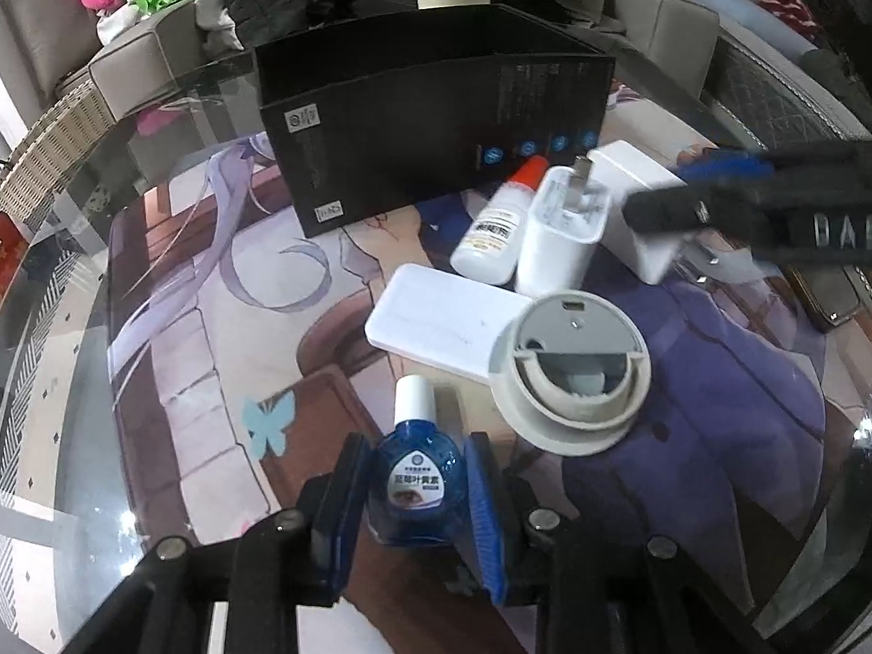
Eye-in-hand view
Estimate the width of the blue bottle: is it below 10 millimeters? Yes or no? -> No
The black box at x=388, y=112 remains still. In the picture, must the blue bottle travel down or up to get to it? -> up
